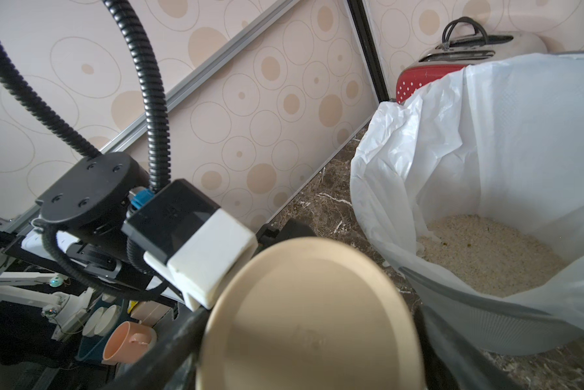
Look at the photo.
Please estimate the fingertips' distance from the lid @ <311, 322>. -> 0.7 inches away.
